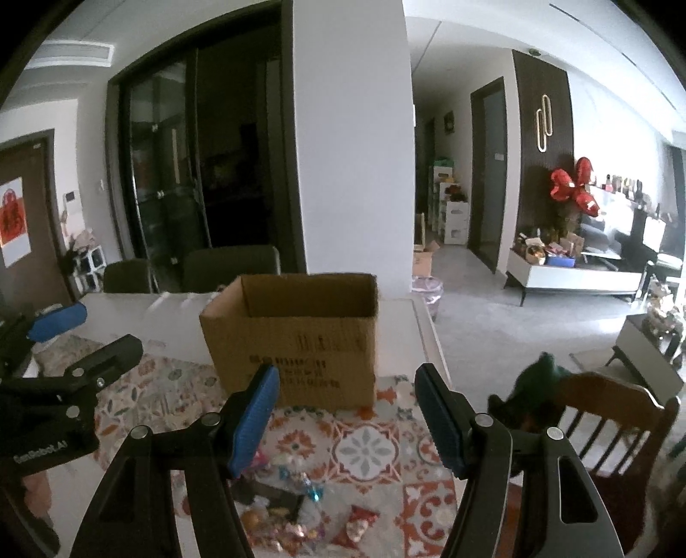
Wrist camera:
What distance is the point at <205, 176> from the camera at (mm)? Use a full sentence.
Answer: The point at <205, 176> has a depth from the camera of 1389 mm.
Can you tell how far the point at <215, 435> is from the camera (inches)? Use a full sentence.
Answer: The camera is separated from the point at <215, 435> by 2.6 in.
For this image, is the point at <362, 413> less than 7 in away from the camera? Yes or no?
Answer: No
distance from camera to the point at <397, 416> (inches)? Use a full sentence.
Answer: The camera sees the point at <397, 416> at a depth of 13.4 in.
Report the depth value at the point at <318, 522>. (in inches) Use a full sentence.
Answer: From the viewpoint of this photo, the point at <318, 522> is 8.2 in away.
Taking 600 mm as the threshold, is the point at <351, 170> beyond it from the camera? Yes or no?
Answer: Yes
